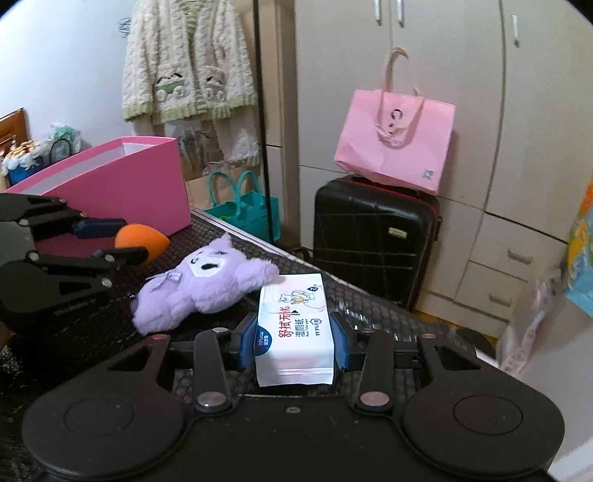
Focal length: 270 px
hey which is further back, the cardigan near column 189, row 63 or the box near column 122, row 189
the cardigan
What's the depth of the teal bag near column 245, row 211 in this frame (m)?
1.028 metres
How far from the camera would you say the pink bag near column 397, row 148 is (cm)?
66.4 centimetres
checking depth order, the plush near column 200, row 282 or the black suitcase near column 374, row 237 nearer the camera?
the plush
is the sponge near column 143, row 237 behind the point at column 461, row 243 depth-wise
no
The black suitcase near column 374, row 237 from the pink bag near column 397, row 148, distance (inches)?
10.0 inches
